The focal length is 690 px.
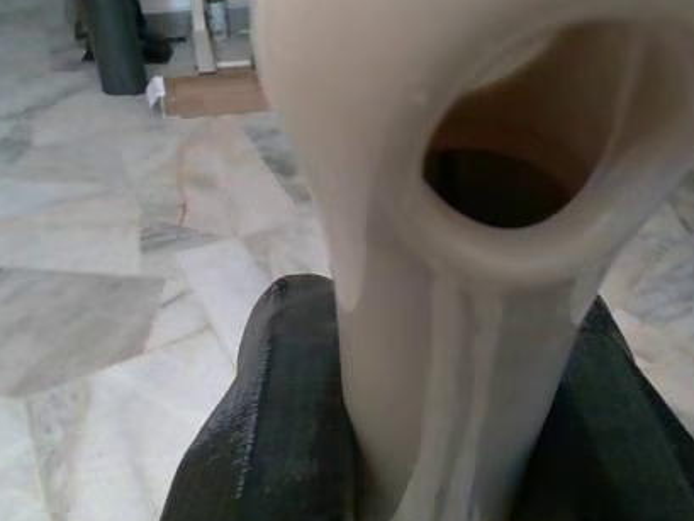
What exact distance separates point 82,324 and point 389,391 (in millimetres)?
1197

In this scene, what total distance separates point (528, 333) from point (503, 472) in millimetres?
20

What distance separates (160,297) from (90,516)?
421 mm

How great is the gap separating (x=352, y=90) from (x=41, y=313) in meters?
1.253

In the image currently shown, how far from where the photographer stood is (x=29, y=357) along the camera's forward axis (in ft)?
3.629

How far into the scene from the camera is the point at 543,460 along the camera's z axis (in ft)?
0.226

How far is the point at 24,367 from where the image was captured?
1089mm

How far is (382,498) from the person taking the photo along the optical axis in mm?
73

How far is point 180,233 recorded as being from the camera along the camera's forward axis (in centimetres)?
137.1

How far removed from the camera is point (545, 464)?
0.224 feet

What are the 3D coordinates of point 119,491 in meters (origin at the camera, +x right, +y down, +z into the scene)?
(-0.299, 0.305, 0.920)

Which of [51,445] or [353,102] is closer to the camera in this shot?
[353,102]

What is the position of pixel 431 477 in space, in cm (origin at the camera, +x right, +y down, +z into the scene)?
(0.8, 2.1, 6.7)

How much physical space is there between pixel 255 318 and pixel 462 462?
0.032 m

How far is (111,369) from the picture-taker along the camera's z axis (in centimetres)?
108.8

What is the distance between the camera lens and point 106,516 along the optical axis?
2.928 ft

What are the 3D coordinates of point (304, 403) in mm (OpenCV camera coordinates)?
(-4, 14, 66)

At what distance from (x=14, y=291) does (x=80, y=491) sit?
1.521 feet

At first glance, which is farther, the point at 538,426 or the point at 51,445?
the point at 51,445

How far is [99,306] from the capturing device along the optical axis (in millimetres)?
1203
